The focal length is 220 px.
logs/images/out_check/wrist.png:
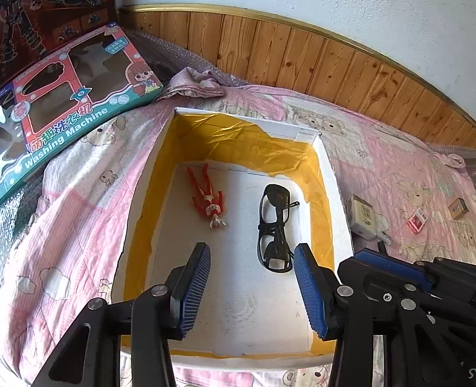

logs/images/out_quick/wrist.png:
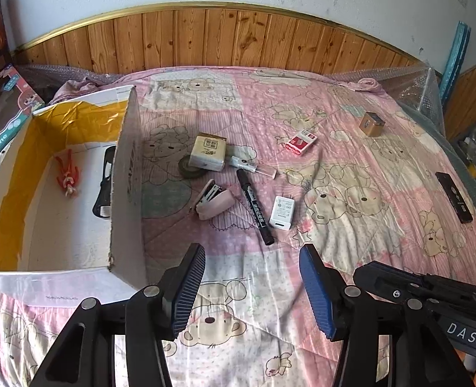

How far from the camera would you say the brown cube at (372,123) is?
about 47.8 cm
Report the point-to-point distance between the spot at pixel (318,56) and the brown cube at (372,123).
about 33.3 cm
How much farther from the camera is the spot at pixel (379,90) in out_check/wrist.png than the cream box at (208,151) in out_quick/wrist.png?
17.5 cm
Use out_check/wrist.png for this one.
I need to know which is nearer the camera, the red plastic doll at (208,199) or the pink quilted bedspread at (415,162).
the red plastic doll
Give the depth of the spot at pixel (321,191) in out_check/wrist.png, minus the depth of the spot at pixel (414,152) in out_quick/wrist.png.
-19.8 cm
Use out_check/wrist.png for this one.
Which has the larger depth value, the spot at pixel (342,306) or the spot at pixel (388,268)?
the spot at pixel (388,268)
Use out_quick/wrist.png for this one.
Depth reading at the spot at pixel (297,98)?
about 57.1 cm
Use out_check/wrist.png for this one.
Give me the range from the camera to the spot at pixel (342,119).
about 58.4 cm
